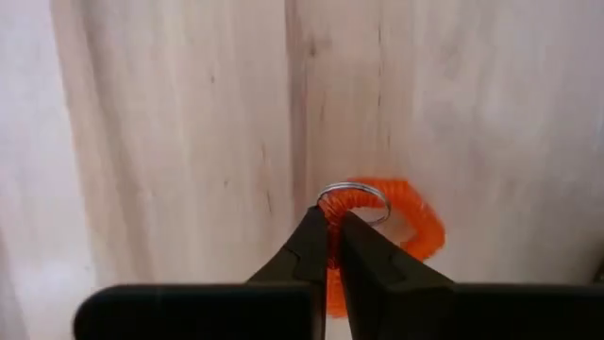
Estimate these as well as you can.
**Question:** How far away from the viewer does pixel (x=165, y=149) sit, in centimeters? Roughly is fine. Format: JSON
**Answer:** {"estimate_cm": 13}

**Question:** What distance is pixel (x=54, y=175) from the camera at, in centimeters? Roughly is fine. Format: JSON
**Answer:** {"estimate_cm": 13}

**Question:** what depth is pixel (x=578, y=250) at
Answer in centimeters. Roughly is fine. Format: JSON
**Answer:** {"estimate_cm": 12}

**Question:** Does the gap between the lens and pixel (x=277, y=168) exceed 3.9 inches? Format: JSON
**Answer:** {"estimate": true}

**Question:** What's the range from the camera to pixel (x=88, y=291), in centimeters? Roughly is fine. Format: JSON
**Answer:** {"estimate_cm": 15}

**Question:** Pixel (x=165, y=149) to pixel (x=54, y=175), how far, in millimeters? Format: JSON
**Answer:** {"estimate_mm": 55}

